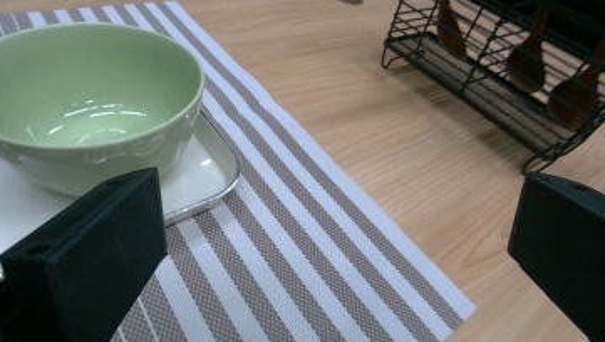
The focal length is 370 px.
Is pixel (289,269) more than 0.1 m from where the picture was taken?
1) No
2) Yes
2
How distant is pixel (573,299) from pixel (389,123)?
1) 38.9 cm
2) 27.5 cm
2
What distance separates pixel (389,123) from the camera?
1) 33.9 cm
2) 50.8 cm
1
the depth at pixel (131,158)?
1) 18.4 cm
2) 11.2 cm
1
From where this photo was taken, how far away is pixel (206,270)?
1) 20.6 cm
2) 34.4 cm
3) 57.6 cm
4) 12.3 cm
1
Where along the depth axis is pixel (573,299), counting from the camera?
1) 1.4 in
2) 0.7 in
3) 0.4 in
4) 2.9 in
4
